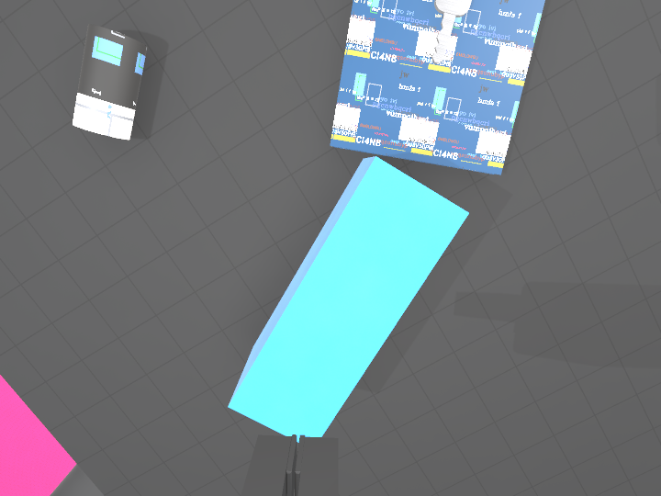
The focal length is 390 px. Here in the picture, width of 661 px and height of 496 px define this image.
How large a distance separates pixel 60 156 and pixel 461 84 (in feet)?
0.923

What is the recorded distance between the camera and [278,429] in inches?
9.16

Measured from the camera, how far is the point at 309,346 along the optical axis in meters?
0.221

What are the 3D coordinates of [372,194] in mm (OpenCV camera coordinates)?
(22, -28, 203)

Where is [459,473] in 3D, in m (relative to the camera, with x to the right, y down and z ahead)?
(0.110, 0.192, 0.331)

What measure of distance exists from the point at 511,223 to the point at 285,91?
0.188 m

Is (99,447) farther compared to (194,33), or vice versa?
(99,447)

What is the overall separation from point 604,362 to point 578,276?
0.077 m

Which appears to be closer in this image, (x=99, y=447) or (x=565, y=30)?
(x=565, y=30)

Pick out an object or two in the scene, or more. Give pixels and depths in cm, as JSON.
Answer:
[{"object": "book", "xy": [428, 95], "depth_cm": 25.6}, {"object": "key", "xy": [447, 23], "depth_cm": 24.4}, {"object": "block", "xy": [345, 299], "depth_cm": 21.6}, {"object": "battery", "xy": [108, 83], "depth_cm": 23.6}]

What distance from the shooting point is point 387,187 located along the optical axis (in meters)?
0.203

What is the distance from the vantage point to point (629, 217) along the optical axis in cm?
28.5

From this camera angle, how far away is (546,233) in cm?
28.7

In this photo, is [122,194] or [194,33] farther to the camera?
[122,194]

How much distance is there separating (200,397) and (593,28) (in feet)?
1.285

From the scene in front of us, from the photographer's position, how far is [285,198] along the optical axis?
0.282 meters

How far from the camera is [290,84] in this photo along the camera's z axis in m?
0.266

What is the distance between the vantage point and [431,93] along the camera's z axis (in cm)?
25.5
